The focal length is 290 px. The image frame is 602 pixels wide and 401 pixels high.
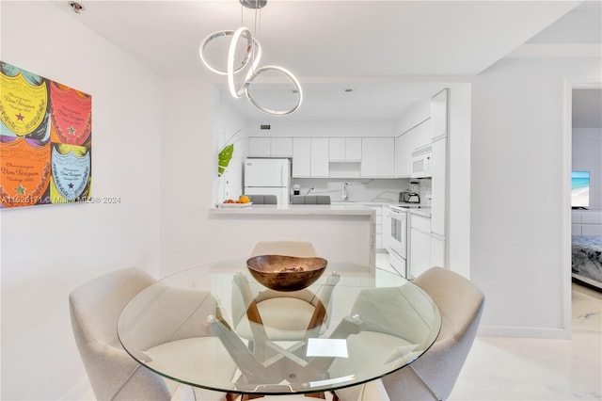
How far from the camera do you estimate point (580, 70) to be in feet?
7.96

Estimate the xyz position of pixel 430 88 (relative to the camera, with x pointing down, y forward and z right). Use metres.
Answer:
(-1.18, 3.06, 1.37)

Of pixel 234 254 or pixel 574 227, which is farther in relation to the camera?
pixel 574 227

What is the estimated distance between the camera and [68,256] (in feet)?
5.52

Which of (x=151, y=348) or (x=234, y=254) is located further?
(x=234, y=254)

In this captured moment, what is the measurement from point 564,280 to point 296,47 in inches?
114

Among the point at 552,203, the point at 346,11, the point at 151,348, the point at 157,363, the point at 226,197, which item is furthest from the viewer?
the point at 226,197

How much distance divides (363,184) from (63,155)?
4753mm

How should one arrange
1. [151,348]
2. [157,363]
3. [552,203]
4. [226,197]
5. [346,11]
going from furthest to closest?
[226,197]
[552,203]
[346,11]
[151,348]
[157,363]

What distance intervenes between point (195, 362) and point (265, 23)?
5.84 ft

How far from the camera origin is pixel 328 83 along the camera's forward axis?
2.60 meters

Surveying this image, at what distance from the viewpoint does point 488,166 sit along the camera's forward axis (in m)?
2.48

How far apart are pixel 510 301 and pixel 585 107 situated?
3.05m

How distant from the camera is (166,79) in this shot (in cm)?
261

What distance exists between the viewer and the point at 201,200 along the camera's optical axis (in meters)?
2.65

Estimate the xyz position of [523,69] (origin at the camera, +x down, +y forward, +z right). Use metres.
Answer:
(-1.11, 2.45, 1.88)

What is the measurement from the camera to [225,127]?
4059 mm

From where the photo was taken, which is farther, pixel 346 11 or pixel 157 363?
pixel 346 11

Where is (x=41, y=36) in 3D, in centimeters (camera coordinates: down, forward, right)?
(-85, 150, -135)

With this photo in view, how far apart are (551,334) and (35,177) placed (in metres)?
3.81

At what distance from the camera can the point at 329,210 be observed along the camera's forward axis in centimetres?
256

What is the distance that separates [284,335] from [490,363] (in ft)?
6.08

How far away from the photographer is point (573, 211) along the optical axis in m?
4.38
